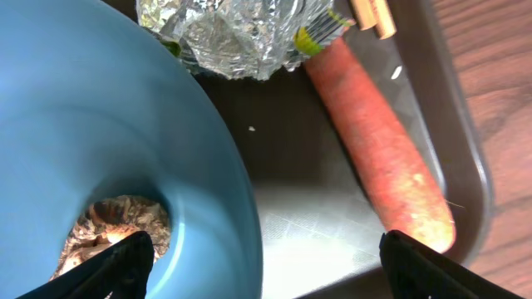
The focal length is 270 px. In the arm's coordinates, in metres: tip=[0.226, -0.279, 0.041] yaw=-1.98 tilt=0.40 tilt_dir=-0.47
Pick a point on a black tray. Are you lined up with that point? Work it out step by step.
Black tray: at (322, 227)
Going straight down, the gripper lands at: (265, 239)
Error right in the image ≈ 0.030 m
Error up in the image ≈ -0.010 m (as if seen from straight overhead; perspective puts the point's pixel above the landing spot)
Image right, in the arm's axes = (cos(yaw), sin(yaw)) = (cos(-1.98), sin(-1.98)) = (-0.398, -0.917)
Image up, in the arm's axes = (-sin(yaw), cos(yaw)) = (0.917, -0.398)
Move = error right * image right + error up * image up = 0.030 * (-0.398, -0.917) + (-0.010) * (0.917, -0.398) = (-0.021, -0.024) m
Goal = tip + move = (0.226, -0.279) + (-0.021, -0.024) = (0.205, -0.303) m
Distance to move = sqrt((-0.021)^2 + (-0.024)^2) = 0.032 m
Lined up (within 0.02 m)? 0.032 >= 0.02, so no
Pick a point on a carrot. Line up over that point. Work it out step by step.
Carrot: at (407, 199)
Going straight down, the gripper lands at: (265, 239)
Error right in the image ≈ 0.060 m
Error up in the image ≈ 0.013 m
Image right, in the arm's axes = (cos(yaw), sin(yaw)) = (cos(-1.98), sin(-1.98)) = (-0.398, -0.917)
Image up, in the arm's axes = (-sin(yaw), cos(yaw)) = (0.917, -0.398)
Move = error right * image right + error up * image up = 0.060 * (-0.398, -0.917) + 0.013 * (0.917, -0.398) = (-0.012, -0.060) m
Goal = tip + move = (0.226, -0.279) + (-0.012, -0.060) = (0.214, -0.339) m
Distance to move = sqrt((-0.012)^2 + (-0.060)^2) = 0.061 m
Already lined up (within 0.02 m)? 0.061 >= 0.02, so no
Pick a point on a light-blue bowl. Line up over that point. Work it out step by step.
Light-blue bowl: at (113, 129)
Going straight down, the gripper lands at: (265, 239)
Error right in the image ≈ -0.075 m
Error up in the image ≈ 0.040 m
Image right, in the arm's axes = (cos(yaw), sin(yaw)) = (cos(-1.98), sin(-1.98)) = (-0.398, -0.917)
Image up, in the arm's axes = (-sin(yaw), cos(yaw)) = (0.917, -0.398)
Move = error right * image right + error up * image up = -0.075 * (-0.398, -0.917) + 0.040 * (0.917, -0.398) = (0.067, 0.053) m
Goal = tip + move = (0.226, -0.279) + (0.067, 0.053) = (0.293, -0.226) m
Distance to move = sqrt(0.067^2 + 0.053^2) = 0.085 m
Already lined up (within 0.02 m)? 0.085 >= 0.02, so no
